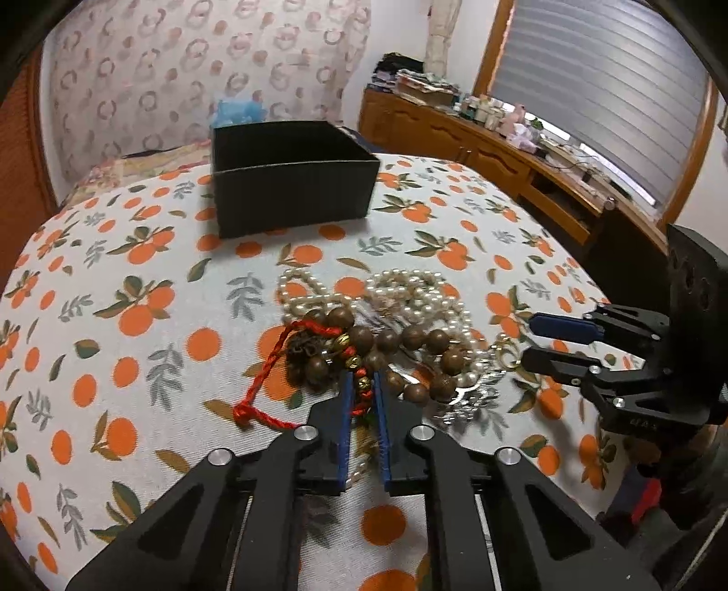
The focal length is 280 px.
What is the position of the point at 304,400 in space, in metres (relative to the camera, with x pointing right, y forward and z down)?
(-0.029, 0.129, 0.044)

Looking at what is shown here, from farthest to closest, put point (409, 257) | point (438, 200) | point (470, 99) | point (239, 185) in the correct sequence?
point (470, 99) → point (438, 200) → point (409, 257) → point (239, 185)

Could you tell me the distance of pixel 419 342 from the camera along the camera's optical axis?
14.4cm

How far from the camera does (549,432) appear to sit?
14.0cm

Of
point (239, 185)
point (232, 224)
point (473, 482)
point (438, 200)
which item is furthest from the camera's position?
point (438, 200)

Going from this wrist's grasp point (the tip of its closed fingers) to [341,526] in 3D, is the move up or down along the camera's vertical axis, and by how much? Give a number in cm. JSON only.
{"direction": "down", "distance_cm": 5.9}

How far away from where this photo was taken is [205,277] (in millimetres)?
163

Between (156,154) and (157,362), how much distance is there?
1.383m

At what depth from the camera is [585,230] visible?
0.874m

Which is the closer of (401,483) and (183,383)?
(401,483)

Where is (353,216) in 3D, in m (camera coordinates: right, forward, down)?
(-0.009, 0.232, -0.080)

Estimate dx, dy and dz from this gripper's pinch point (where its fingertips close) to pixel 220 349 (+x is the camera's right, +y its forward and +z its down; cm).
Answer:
(-7.6, 0.5, -1.3)

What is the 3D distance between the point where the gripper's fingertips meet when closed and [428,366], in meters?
0.041

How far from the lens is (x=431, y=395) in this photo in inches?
5.22

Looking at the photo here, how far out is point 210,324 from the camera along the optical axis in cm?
14.3

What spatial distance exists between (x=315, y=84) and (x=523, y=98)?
1454mm

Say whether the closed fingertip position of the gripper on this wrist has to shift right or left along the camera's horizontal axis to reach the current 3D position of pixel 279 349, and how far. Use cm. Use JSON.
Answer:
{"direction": "left", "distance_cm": 4.4}

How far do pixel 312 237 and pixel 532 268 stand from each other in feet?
0.733

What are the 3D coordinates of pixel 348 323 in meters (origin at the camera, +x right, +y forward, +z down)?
(-0.007, 0.137, 0.007)

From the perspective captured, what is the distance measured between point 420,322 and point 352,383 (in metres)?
0.078

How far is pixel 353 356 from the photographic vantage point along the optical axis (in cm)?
12.4

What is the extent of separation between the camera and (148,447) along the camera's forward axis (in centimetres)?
9.1

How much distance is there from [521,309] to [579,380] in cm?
9.7

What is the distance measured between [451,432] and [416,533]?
0.057m

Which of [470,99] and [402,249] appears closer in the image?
[402,249]

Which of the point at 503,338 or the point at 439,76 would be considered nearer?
the point at 503,338

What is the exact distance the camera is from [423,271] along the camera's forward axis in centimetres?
19.8
